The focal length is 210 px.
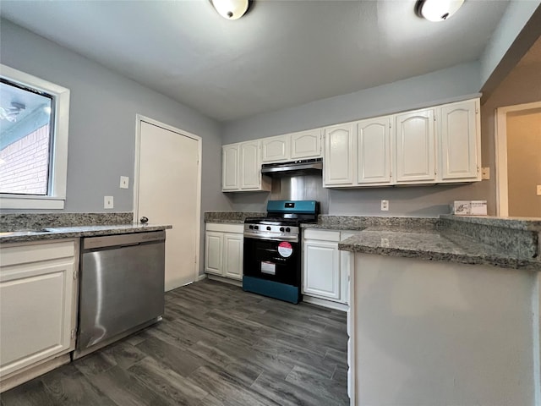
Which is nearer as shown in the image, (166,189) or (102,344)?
(102,344)

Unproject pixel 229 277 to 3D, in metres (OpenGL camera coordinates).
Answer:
(-0.58, -1.06, -3.03)

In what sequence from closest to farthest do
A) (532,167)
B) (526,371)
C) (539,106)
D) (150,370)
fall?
(526,371), (150,370), (539,106), (532,167)

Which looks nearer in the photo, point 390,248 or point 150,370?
point 390,248

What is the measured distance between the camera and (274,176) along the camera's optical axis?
338 cm

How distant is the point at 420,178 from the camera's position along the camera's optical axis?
215 centimetres

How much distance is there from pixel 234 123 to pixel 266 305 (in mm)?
2769

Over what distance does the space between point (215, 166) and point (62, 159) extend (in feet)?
6.17

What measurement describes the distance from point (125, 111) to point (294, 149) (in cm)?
201

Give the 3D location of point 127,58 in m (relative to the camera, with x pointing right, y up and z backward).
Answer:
(-1.37, 1.38, -2.05)

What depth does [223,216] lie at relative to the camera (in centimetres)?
352

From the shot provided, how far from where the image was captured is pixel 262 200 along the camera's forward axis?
3486 millimetres

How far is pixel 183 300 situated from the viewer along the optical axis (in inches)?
96.3

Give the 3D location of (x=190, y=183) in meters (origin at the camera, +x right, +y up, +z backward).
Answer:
(-1.15, 0.28, -3.07)

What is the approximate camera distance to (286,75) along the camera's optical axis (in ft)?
7.57

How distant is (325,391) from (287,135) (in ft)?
8.71

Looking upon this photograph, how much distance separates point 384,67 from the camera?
2.15m

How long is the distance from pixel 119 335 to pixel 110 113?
2.09 m

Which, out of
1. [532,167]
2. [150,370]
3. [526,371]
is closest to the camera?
[526,371]

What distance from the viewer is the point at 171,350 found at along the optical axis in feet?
5.22

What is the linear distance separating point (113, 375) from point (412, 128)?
3.19 m

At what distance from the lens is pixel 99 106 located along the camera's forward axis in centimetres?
213

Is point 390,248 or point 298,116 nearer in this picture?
point 390,248
